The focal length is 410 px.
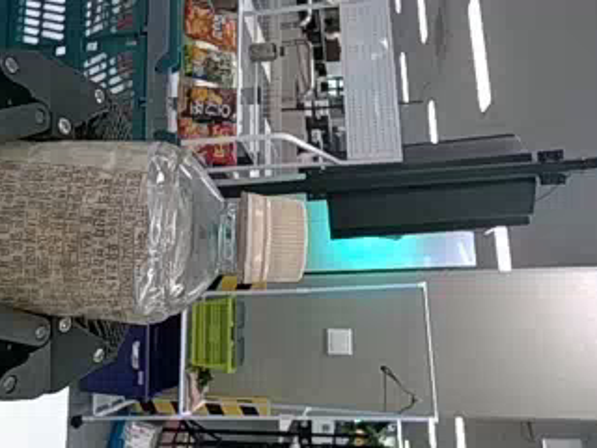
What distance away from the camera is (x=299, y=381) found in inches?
81.57

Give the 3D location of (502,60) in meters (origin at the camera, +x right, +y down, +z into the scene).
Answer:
(1.871, -1.501, 3.776)

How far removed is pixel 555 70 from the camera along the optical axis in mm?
2974

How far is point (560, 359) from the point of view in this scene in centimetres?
194.0

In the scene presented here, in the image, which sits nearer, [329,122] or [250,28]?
[250,28]

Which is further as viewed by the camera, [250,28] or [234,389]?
[234,389]

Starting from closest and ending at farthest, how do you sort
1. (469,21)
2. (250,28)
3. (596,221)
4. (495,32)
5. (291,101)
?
(250,28) < (596,221) < (495,32) < (469,21) < (291,101)

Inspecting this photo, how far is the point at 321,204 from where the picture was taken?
7.327ft

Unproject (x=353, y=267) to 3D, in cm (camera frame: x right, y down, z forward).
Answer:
(28.9, 23.3, 217.5)

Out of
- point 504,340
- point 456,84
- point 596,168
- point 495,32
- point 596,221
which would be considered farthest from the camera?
point 456,84

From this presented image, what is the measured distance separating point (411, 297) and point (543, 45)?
7.846 feet

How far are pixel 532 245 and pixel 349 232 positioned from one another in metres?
2.23

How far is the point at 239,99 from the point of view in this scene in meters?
1.31

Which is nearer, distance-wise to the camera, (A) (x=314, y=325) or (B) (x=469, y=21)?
(A) (x=314, y=325)

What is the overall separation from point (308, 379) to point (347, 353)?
24.1cm

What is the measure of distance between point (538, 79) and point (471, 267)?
1989mm

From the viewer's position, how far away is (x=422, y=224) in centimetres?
149.1

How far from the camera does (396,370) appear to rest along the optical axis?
79.81 inches

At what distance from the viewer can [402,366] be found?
6.653 ft

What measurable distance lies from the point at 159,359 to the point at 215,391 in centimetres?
41.8

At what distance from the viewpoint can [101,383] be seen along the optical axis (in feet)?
5.42

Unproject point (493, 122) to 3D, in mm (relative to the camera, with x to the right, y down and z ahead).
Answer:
(1872, -981, 3969)

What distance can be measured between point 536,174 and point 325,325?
1204 millimetres
